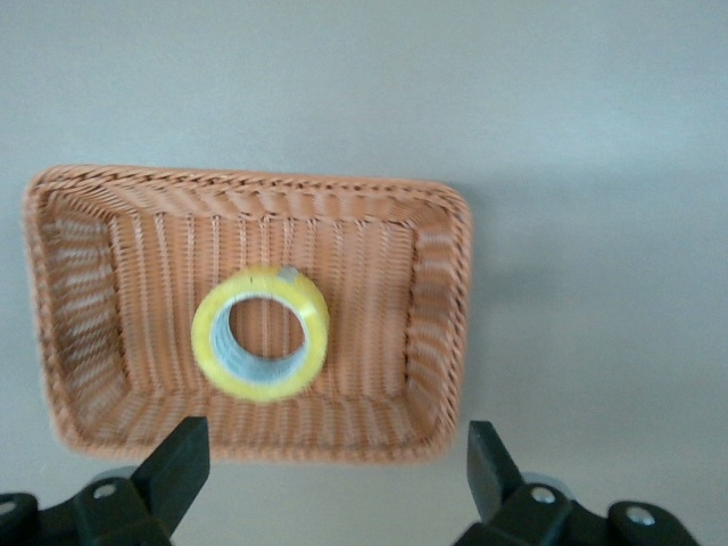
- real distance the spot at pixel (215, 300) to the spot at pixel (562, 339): 33.0 centimeters.
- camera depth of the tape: 37.5 centimeters.
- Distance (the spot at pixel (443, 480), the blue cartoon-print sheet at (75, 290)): Not visible.
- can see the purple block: No.
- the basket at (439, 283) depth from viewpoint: 37.8 centimeters.
